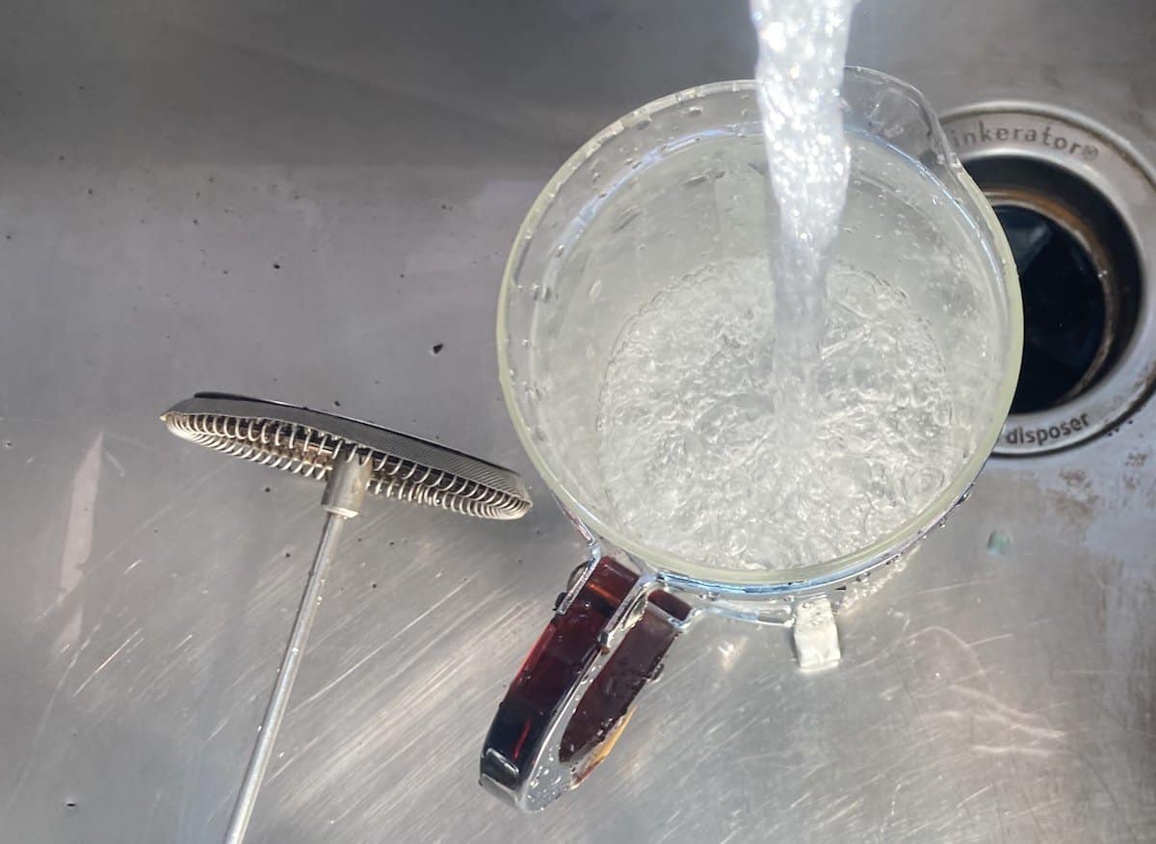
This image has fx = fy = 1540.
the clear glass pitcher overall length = 18.3 cm
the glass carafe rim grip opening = 10.6 cm
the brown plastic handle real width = 2.6 cm
